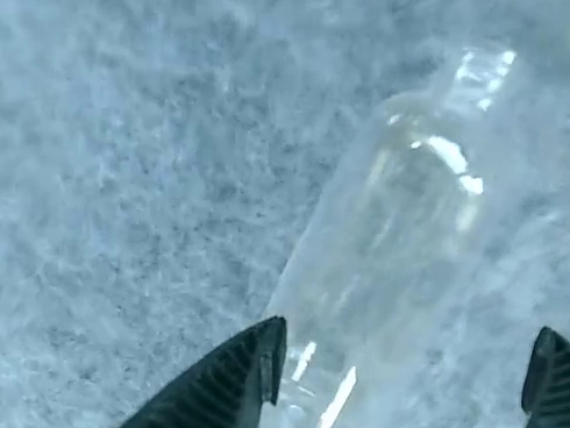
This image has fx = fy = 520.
- Need the closer of the spot at pixel (x=37, y=278) and the spot at pixel (x=430, y=40) to the camera.
- Going with the spot at pixel (x=430, y=40).
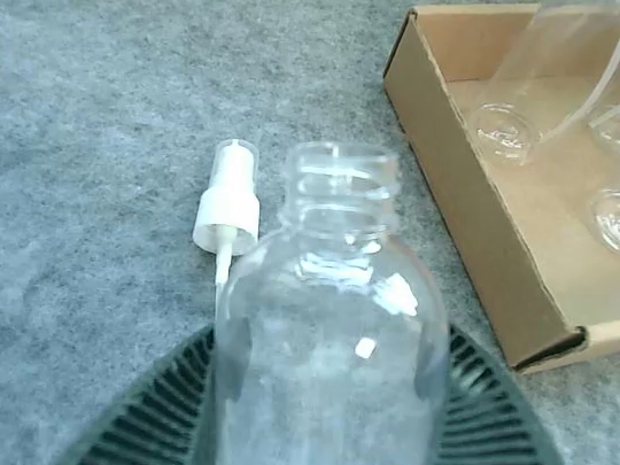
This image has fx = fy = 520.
- Need the closer of the uncapped bottle at (x=330, y=334) and the spot at pixel (x=261, y=46) to the camera.
- Going with the uncapped bottle at (x=330, y=334).
